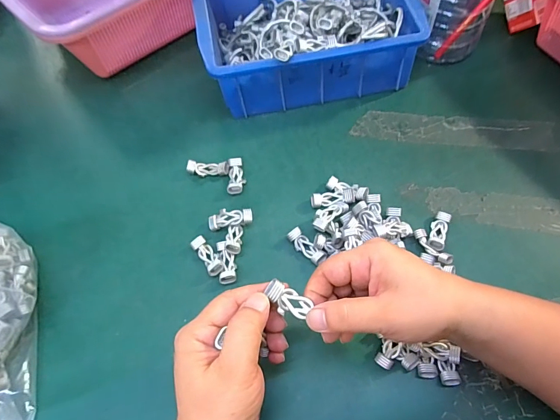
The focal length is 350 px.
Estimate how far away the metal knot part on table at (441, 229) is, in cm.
34.9
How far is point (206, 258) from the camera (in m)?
0.337
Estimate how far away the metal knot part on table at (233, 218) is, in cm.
35.6
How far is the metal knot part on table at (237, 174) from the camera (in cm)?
38.4
